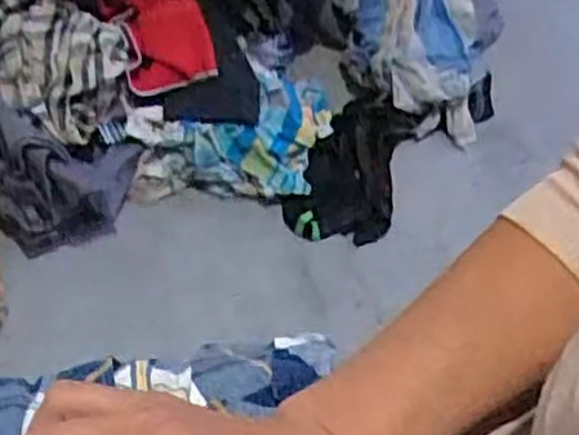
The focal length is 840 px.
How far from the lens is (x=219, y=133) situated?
3.051 feet

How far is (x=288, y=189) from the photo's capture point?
0.947 metres

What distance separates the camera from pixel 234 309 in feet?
2.850

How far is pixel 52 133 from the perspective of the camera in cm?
83.0

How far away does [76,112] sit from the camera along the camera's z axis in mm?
848

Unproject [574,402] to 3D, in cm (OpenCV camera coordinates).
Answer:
(8.6, 5.7, 25.9)

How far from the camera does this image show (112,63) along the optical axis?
2.707 feet

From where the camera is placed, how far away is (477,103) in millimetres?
1055

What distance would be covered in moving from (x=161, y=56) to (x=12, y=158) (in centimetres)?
19.8

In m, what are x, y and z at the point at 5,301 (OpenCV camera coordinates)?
(-0.287, 0.085, 0.825)

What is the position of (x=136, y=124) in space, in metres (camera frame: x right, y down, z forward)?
(-0.171, -0.101, 0.928)

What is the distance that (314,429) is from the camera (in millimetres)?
303

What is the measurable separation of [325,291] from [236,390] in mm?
544

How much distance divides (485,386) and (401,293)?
60.4 centimetres

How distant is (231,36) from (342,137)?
17.3cm

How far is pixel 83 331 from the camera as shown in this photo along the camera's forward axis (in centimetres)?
81.9

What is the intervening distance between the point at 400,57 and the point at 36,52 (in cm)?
42.1
